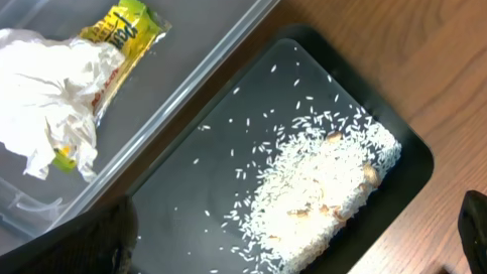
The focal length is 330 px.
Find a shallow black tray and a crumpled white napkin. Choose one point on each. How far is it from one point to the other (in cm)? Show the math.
Shallow black tray: at (403, 161), depth ~ 32.2 cm
Crumpled white napkin: at (42, 94), depth ~ 21.9 cm
Difference in the image plane ~ 28.6 cm
Depth difference = 32.2 - 21.9 = 10.3 cm
Straight-line distance = sqrt(difference in the image plane**2 + depth difference**2) = sqrt(28.6**2 + 10.3**2) = 30.4 cm
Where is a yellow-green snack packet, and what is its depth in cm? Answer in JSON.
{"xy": [128, 27], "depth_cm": 24.6}
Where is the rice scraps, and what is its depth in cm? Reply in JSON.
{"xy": [315, 185], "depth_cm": 30.8}
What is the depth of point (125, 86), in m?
0.27
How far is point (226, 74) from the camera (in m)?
0.28
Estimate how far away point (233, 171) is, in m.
0.29
